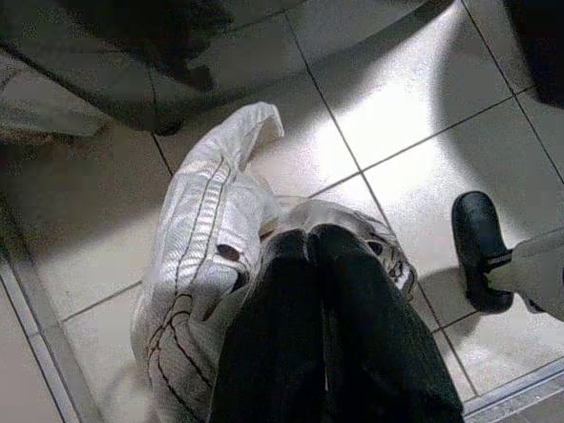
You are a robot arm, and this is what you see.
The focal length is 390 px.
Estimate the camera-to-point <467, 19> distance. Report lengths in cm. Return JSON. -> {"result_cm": 62.2}
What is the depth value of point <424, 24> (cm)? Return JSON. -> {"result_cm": 62.6}
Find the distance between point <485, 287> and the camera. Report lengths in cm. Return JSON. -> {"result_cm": 58.1}
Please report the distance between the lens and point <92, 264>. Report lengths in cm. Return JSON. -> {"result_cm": 65.0}
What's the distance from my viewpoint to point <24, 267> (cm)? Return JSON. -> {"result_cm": 63.6}
